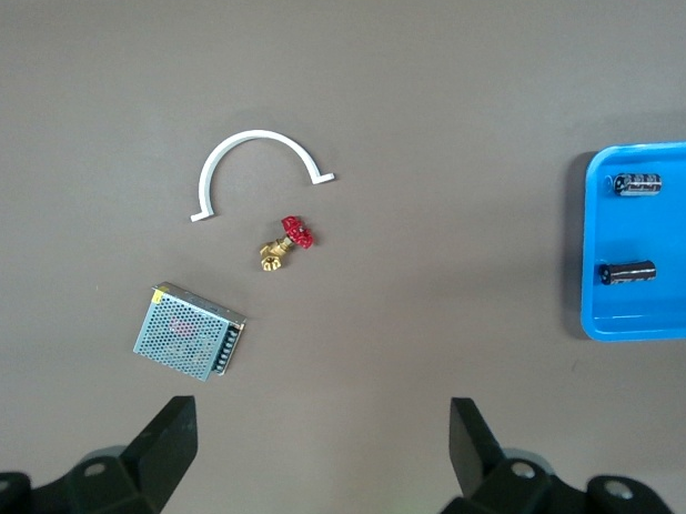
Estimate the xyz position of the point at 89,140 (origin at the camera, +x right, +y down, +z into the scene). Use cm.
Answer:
(-34.7, -15.9, 59.0)

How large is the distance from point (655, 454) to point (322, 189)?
64.3 centimetres

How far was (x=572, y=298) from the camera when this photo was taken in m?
0.606

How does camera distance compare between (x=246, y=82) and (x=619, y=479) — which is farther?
(x=246, y=82)

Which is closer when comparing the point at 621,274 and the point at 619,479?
the point at 619,479

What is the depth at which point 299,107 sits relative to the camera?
57.5 centimetres

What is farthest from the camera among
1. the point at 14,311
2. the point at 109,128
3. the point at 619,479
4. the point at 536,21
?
the point at 14,311

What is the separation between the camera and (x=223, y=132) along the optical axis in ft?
1.913

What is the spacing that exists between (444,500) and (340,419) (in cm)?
21.4

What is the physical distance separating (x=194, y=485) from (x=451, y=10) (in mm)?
782

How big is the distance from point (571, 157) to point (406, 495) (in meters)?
0.558

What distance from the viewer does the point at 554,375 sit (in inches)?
24.65

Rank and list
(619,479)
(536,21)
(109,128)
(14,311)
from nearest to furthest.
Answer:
(619,479)
(536,21)
(109,128)
(14,311)

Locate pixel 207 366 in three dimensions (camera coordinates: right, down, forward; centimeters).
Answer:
(-19.1, 15.5, 60.6)

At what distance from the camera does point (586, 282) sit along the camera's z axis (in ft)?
1.863

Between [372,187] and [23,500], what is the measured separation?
1.724 feet

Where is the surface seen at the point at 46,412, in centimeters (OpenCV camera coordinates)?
(-45.4, 23.8, 65.8)

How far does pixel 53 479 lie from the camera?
0.677 metres

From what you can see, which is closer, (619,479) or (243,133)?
(619,479)

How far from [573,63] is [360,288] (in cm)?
41.1

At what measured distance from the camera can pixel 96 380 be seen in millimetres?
647

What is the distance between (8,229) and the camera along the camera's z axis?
613 millimetres

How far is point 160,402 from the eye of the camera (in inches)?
25.60
